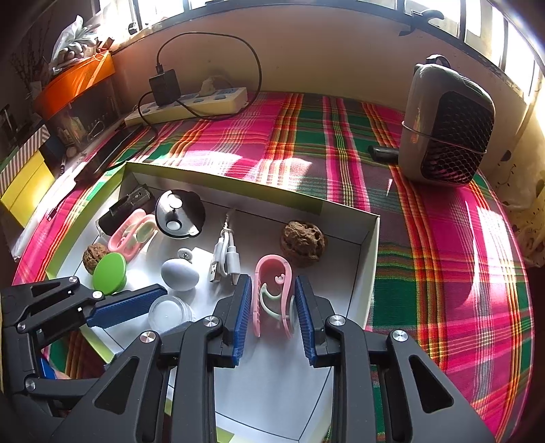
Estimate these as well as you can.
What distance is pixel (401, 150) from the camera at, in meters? 0.179 meters.
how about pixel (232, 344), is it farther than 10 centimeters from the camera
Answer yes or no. No.
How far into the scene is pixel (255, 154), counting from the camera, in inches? 8.8 inches.
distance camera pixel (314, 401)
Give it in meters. 0.089 meters.
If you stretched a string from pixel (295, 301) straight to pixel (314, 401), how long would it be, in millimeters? 65 millimeters.
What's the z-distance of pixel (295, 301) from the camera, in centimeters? 11.3 centimeters.
